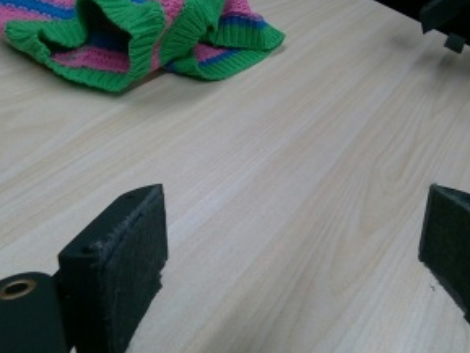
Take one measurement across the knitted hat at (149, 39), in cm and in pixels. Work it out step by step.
Real size ~ 19.5 cm
Edges: (5, 39), (282, 39)
Size in the image = 282 - 5 = 277 px
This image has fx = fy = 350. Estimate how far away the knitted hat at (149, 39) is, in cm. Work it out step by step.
Distance = focal length * real size / size in the image = 350 * 19.5 / 277 = 24.6 cm
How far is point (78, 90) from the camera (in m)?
0.214
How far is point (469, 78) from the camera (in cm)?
35.7
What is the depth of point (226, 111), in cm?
23.5
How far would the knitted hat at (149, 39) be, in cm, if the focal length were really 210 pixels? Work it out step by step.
Distance = focal length * real size / size in the image = 210 * 19.5 / 277 = 14.8 cm
